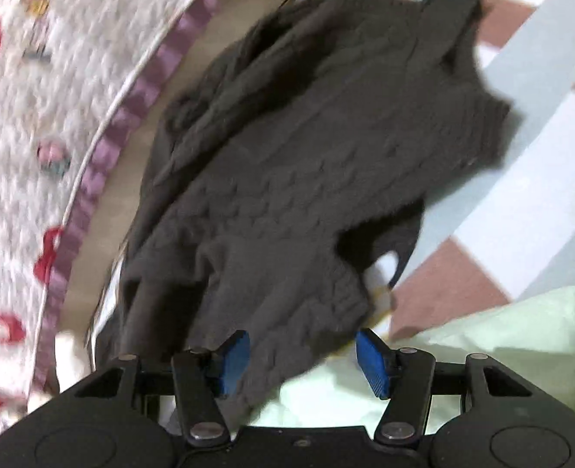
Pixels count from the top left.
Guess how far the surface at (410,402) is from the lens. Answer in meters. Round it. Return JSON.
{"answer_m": 0.06}
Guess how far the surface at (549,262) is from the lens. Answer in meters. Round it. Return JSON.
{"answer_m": 0.13}
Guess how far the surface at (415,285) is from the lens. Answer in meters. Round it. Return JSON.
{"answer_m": 0.19}
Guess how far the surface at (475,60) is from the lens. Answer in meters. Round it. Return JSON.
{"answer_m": 0.20}
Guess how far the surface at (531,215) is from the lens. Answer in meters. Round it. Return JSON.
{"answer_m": 0.15}
